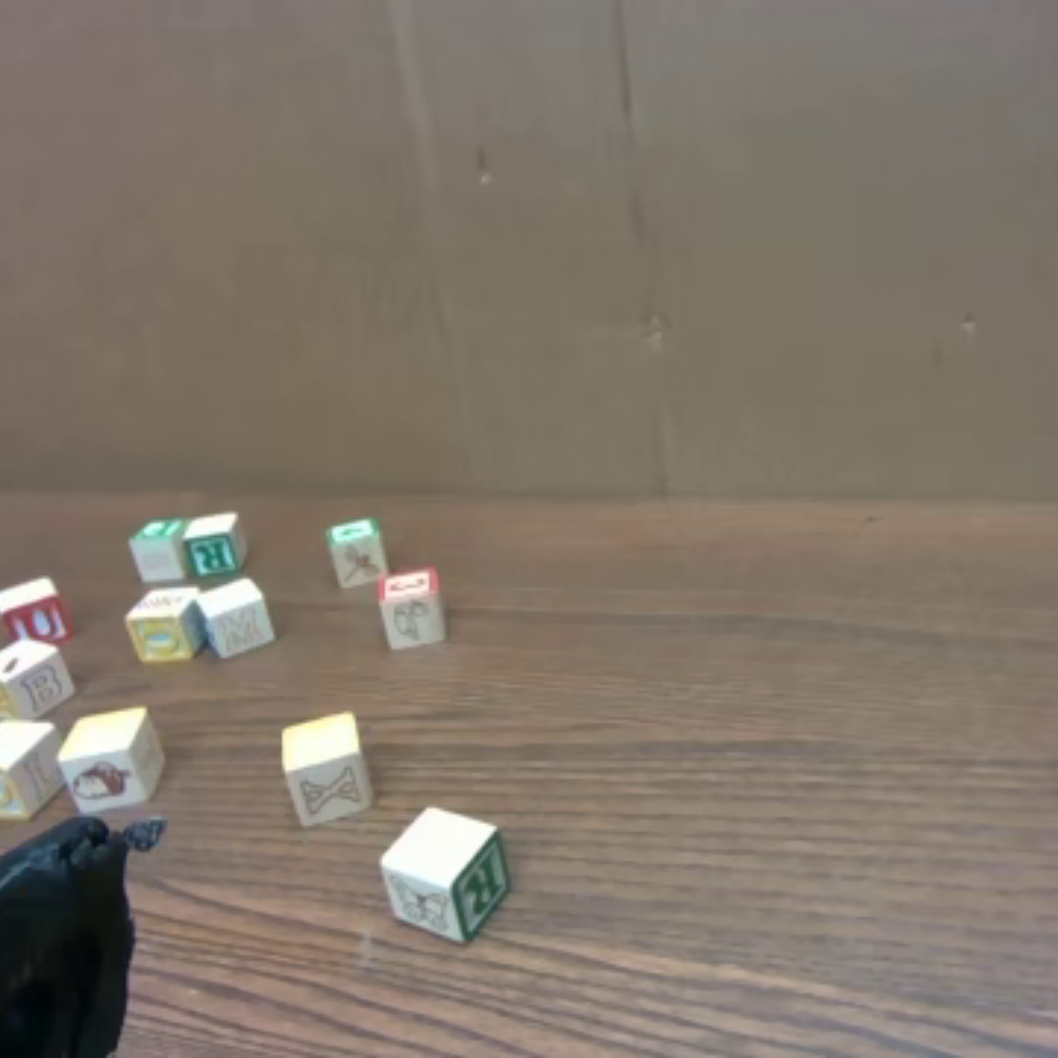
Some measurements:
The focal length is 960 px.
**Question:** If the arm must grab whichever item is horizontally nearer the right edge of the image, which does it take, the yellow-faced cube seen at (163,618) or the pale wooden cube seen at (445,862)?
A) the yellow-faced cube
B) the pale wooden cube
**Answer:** B) the pale wooden cube

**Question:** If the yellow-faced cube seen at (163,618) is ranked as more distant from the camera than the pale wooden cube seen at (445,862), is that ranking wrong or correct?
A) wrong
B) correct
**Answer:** B) correct

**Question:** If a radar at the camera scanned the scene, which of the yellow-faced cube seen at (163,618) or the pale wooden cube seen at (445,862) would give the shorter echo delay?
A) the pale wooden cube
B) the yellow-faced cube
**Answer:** A) the pale wooden cube

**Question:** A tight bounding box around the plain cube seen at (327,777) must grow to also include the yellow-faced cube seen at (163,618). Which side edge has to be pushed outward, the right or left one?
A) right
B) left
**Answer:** B) left

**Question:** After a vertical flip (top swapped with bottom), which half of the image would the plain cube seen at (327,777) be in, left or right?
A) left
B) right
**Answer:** A) left

